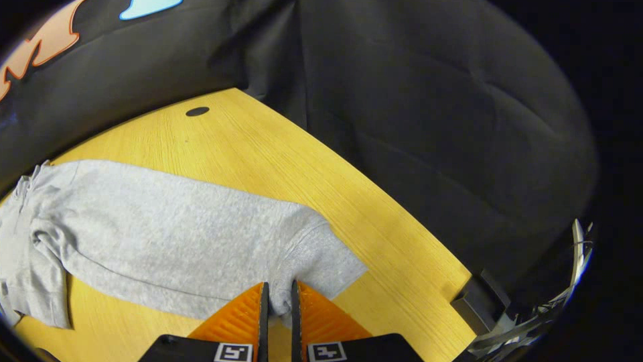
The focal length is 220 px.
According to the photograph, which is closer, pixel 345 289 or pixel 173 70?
pixel 345 289

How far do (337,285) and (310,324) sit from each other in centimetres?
7.3

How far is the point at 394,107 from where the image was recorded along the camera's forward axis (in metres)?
0.679

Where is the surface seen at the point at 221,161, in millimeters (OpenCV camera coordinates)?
(-141, -34, 282)

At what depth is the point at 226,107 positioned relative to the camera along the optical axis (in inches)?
17.67

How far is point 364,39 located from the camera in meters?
0.592

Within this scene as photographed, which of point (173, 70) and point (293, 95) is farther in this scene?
point (293, 95)

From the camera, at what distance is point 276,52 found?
0.688m

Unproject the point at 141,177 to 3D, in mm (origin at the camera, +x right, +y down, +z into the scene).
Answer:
(-239, -11, 215)

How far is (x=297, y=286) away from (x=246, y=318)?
4.6cm

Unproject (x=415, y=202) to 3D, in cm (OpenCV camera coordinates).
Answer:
(37.6, 9.0, 79.2)

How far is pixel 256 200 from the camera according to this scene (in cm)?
21.9

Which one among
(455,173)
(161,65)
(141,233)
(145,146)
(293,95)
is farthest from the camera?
(293,95)

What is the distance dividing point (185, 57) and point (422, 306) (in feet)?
2.551

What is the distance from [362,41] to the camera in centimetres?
60.0

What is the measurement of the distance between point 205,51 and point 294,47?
1.287ft

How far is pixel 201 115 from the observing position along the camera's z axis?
1.329 feet

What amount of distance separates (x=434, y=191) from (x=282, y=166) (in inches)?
25.16

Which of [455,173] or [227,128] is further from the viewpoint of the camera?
[455,173]

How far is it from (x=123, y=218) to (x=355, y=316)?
0.888 ft

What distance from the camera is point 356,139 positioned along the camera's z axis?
2.798 ft

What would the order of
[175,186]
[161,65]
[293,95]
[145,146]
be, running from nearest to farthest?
[175,186], [145,146], [161,65], [293,95]

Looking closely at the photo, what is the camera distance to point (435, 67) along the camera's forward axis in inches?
19.82
